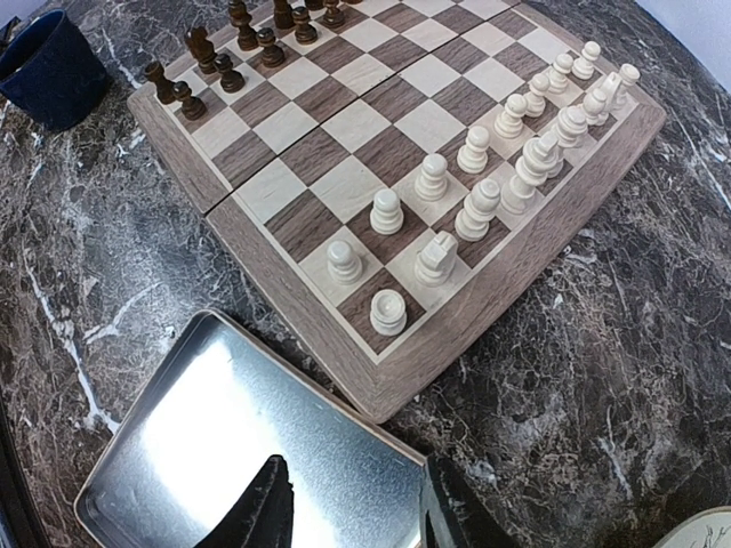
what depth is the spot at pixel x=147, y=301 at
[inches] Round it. The camera sees the spot at pixel x=147, y=301 at a depth of 9 inches.
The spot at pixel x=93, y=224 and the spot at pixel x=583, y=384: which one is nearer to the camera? The nearer to the camera, of the spot at pixel x=93, y=224 and the spot at pixel x=583, y=384, is the spot at pixel x=583, y=384.
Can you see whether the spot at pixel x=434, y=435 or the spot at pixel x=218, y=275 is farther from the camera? Of the spot at pixel x=434, y=435 and the spot at pixel x=218, y=275, the one sitting further away is the spot at pixel x=218, y=275.
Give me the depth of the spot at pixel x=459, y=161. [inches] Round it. The camera depth at the spot at pixel x=459, y=161 is 8 inches.
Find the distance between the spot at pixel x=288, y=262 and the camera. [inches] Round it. The distance from the camera to the spot at pixel x=288, y=262 comes out to 8 inches.
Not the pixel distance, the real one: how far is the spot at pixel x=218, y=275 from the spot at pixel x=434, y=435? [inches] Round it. The spot at pixel x=218, y=275 and the spot at pixel x=434, y=435 sit about 6 inches from each other.
